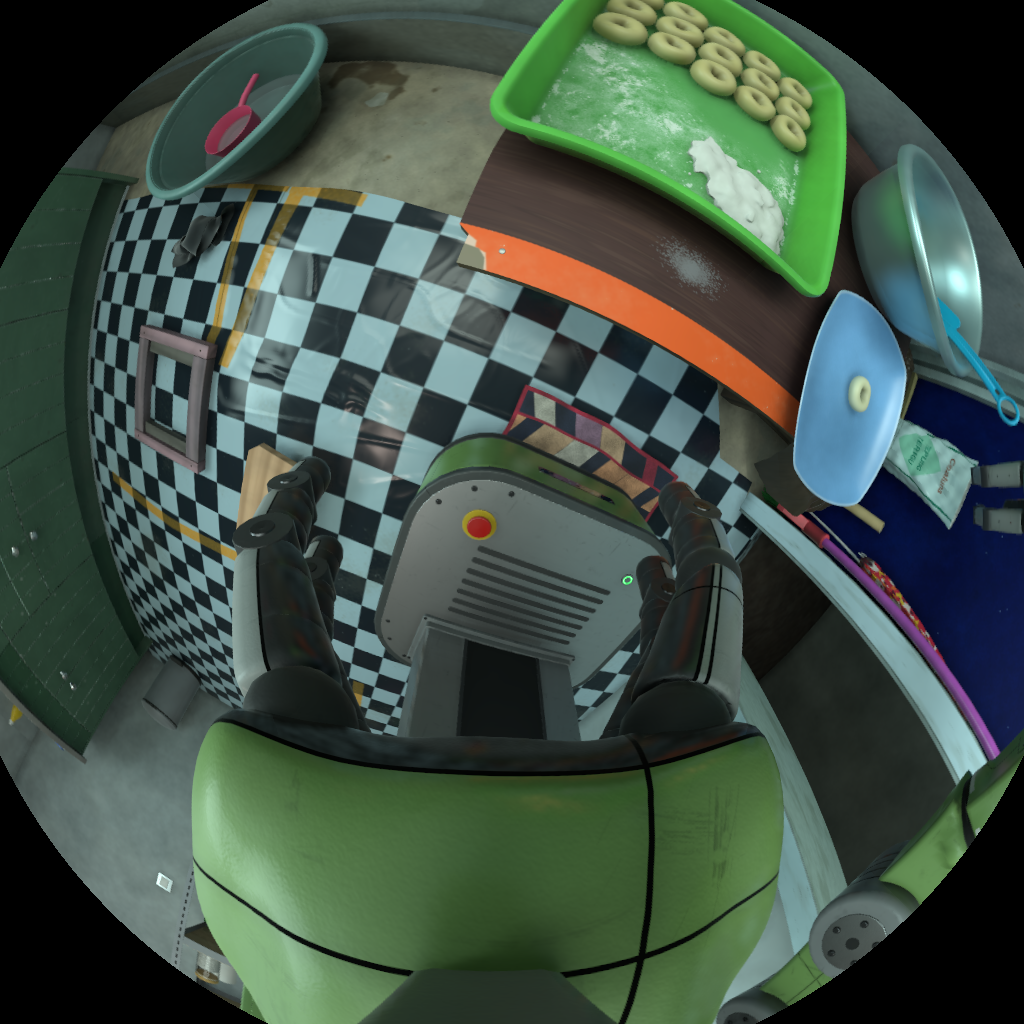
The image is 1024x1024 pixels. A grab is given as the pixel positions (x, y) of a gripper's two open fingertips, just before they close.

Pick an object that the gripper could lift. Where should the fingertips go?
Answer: [[459, 525], [500, 526]]

